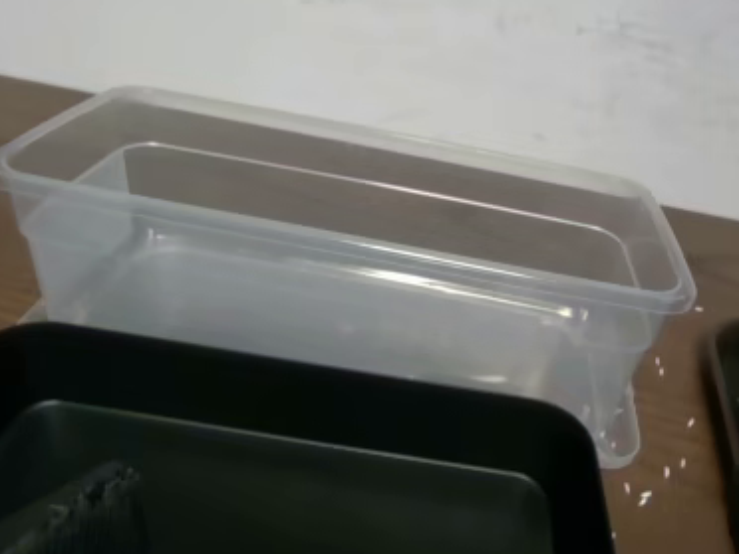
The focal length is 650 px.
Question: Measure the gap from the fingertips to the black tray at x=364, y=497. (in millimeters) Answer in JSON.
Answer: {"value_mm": 203}

